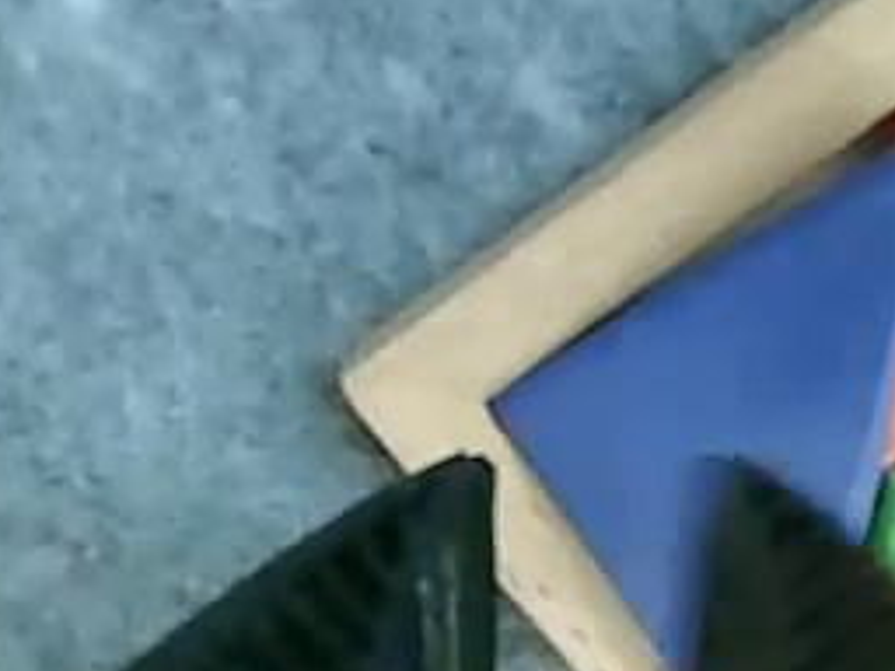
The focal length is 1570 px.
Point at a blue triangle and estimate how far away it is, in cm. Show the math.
Location: (763, 351)
Edges: (710, 254), (877, 496)
Size in pixels = sqrt((877 - 710)^2 + (496 - 254)^2) = 294 px
Physical size: about 2.7 cm
Distance = focal length * physical size / size in pixels = 1570 * 2.7 / 294 = 14.4 cm
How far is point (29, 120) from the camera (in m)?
0.141
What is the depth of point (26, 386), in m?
0.147
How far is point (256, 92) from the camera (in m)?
0.141
